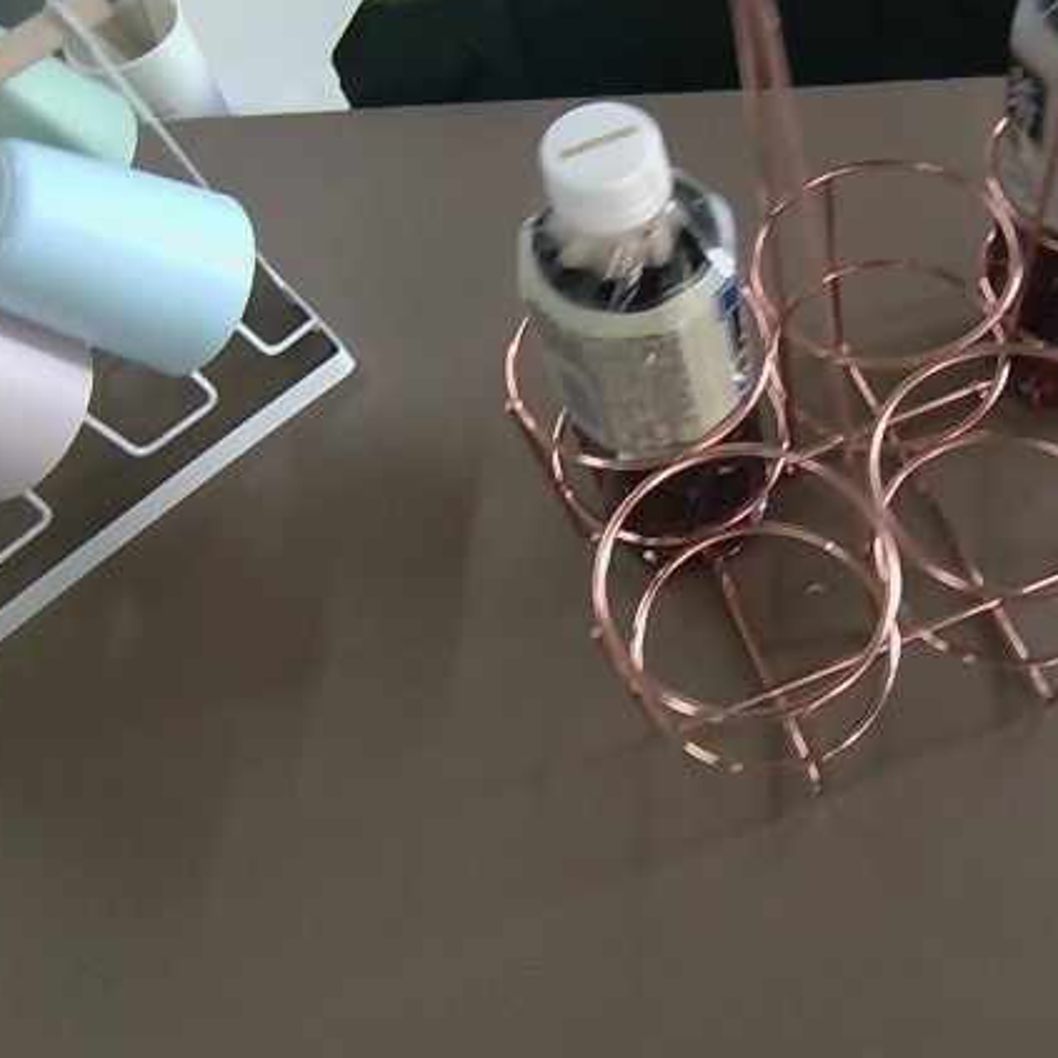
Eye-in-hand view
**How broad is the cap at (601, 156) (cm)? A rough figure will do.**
4 centimetres

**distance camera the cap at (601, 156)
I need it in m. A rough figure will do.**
0.33 metres

